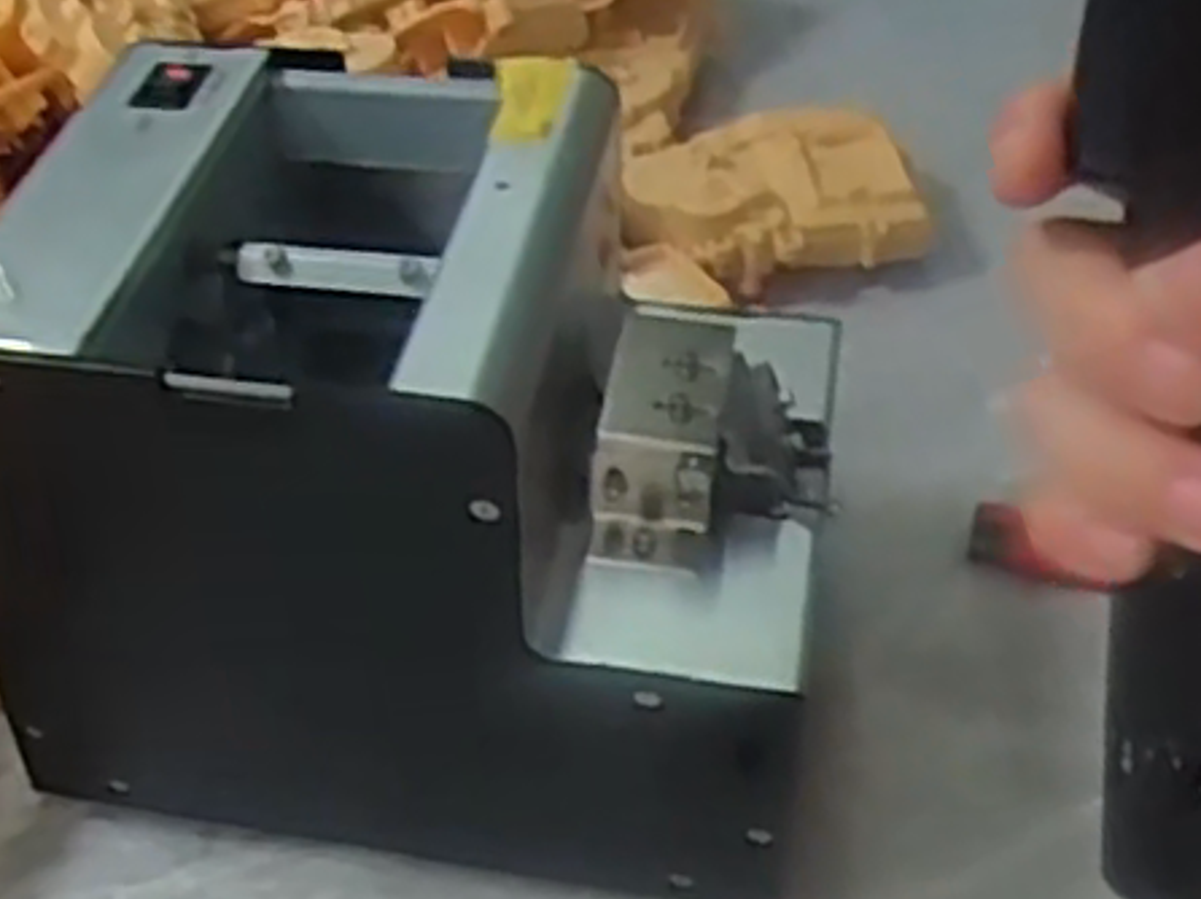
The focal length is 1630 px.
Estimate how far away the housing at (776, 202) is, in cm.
54.4
